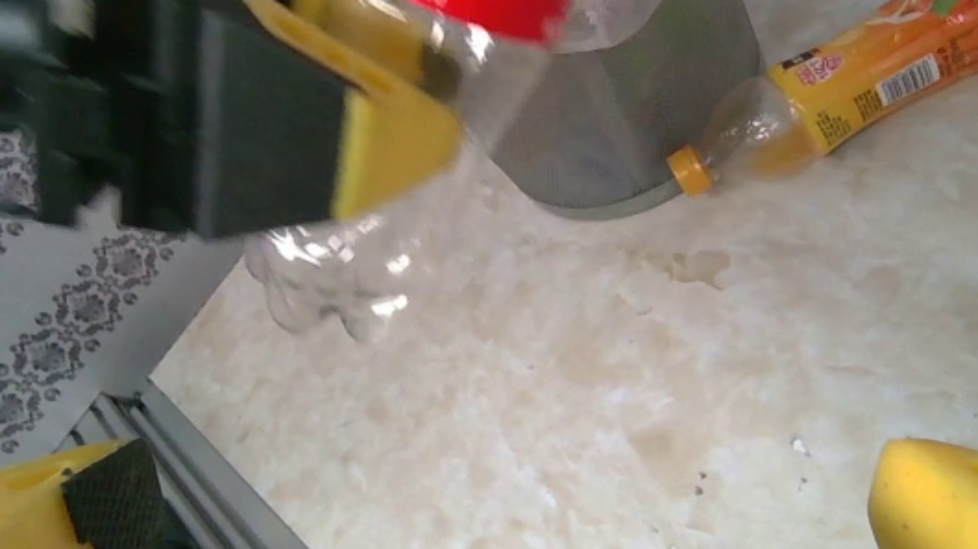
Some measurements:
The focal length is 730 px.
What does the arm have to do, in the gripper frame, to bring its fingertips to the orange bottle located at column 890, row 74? 8.5 in to the right; 1.6 in down; 13.0 in forward
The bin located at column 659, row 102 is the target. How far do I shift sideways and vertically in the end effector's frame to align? 3.6 in to the right; 2.7 in down
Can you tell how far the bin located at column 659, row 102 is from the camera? 17.7 in
